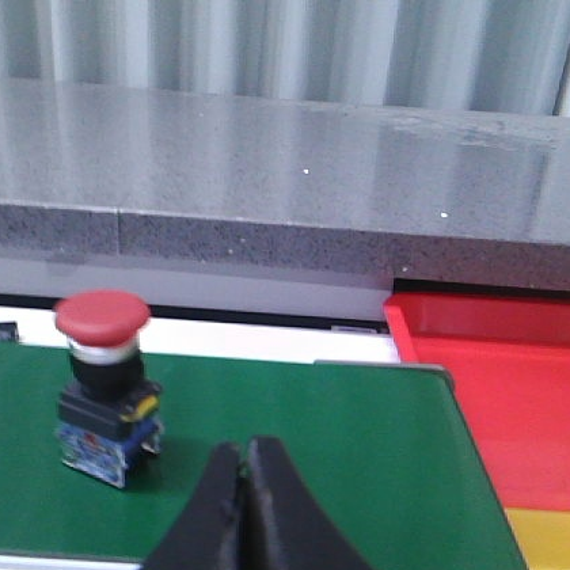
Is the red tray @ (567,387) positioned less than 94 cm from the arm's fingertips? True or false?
True.
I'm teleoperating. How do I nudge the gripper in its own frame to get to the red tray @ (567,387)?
Right 23.4 cm; down 15.7 cm; forward 34.9 cm.
